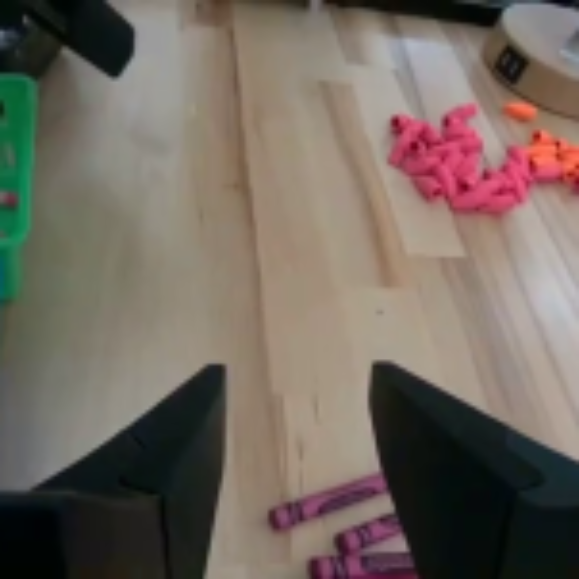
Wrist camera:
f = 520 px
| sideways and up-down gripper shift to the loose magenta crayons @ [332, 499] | Right by 2.1cm, then down by 10.4cm. |
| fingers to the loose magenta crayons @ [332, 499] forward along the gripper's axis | 8.0cm. |
